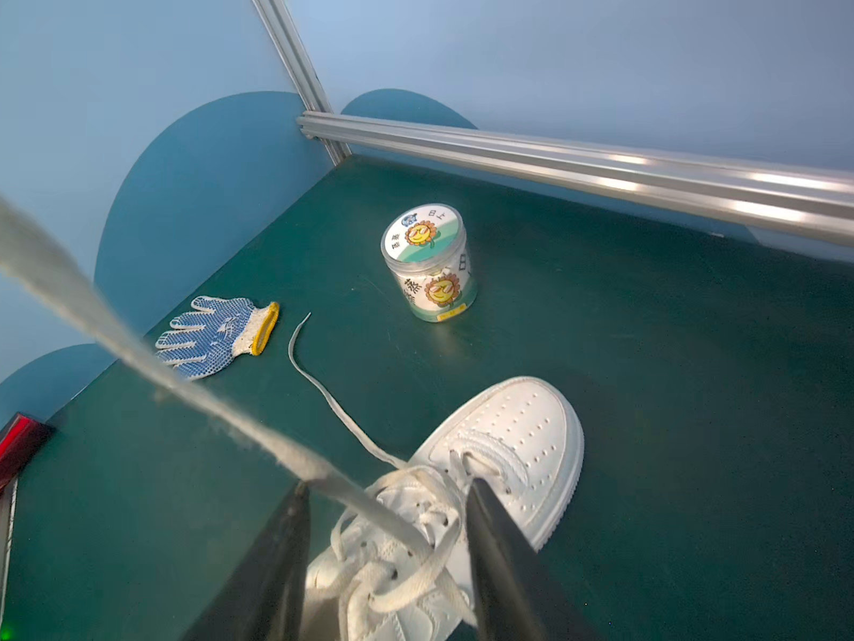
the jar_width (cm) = 7
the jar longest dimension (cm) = 11
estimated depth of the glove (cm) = 51
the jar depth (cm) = 33
